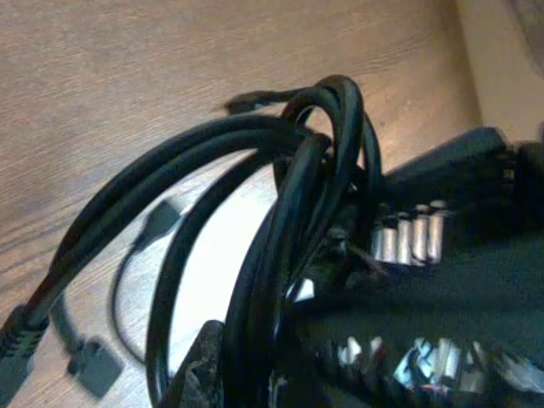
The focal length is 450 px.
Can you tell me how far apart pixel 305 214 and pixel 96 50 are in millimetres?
275

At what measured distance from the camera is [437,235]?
14.6 centimetres

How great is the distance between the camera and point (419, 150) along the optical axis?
666mm

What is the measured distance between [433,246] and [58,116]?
0.835ft

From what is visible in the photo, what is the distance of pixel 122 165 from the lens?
32.5 cm

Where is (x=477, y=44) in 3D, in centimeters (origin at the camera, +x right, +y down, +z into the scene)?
(36.7, -28.5, 79.8)

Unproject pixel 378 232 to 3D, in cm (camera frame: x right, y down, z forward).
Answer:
(3.4, 0.9, 14.6)

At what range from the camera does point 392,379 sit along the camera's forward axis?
0.101m

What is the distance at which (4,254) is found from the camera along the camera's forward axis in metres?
0.268

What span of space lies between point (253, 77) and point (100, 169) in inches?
7.04

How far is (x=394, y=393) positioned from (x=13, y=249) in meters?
0.254

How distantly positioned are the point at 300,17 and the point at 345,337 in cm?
44.2

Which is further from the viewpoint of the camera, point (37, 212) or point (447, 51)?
point (447, 51)

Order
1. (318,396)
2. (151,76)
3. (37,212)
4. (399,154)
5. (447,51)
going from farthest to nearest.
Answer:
(447,51), (399,154), (151,76), (37,212), (318,396)

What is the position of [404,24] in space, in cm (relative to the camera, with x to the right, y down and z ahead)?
(19.2, -26.2, 64.5)

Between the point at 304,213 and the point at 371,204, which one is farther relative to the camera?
the point at 371,204

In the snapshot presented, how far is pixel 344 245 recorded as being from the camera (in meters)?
0.144

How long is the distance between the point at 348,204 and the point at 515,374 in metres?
0.069

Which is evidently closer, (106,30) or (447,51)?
(106,30)

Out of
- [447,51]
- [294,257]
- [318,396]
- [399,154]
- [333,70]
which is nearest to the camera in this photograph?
[318,396]

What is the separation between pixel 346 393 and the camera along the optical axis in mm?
106

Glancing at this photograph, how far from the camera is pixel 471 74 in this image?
2.693 ft

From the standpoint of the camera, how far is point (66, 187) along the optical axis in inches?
11.65
